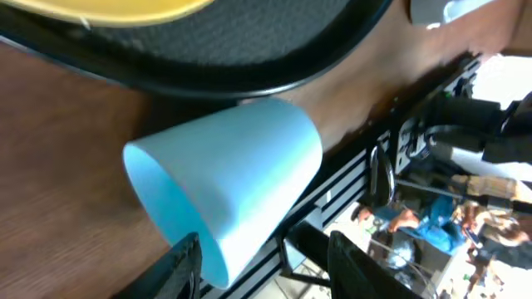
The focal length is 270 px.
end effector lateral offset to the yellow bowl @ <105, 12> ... 44 millimeters to the left.
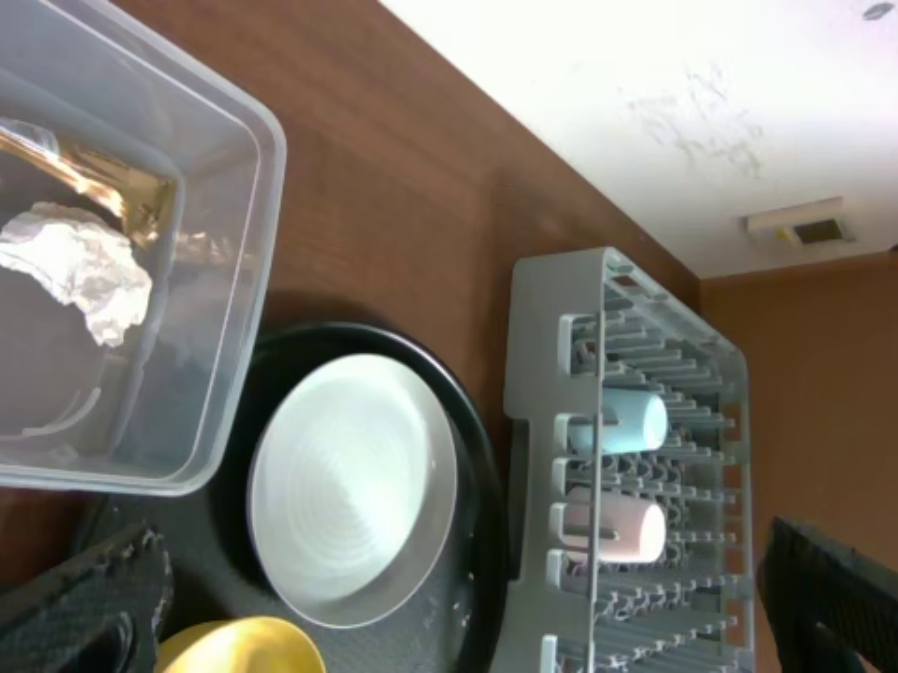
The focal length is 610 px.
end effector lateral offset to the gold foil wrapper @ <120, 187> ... 177 millimeters to the left.
